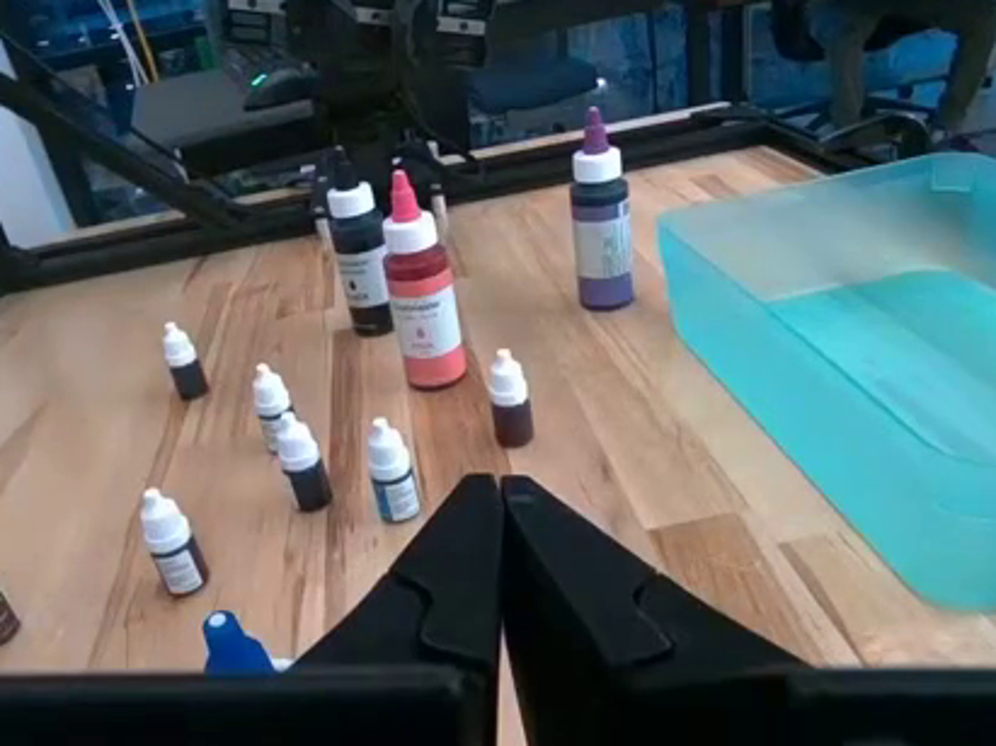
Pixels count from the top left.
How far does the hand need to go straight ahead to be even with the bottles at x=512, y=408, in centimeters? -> 24.8 centimeters.
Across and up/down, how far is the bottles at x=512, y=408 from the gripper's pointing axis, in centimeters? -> 3.0 centimeters right / 9.2 centimeters down.
